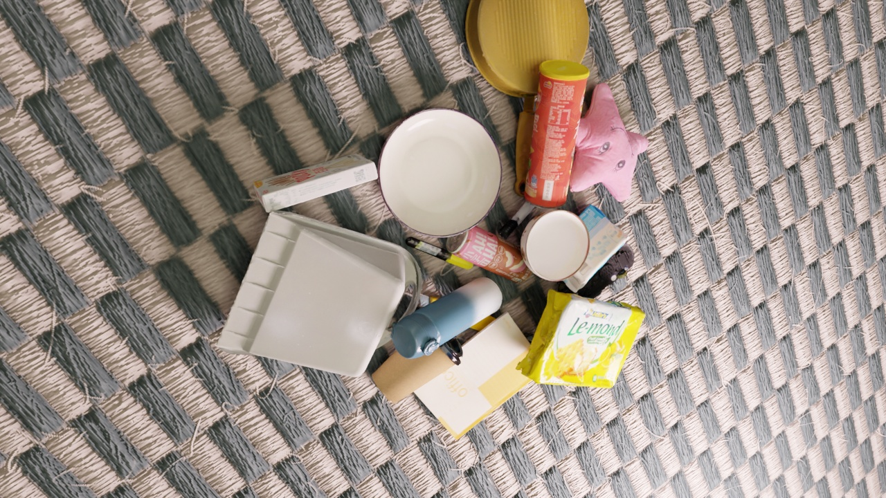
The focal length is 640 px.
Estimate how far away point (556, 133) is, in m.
0.925
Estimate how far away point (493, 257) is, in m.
1.004
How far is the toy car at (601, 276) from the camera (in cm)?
114.0
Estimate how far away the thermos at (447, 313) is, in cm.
96.9
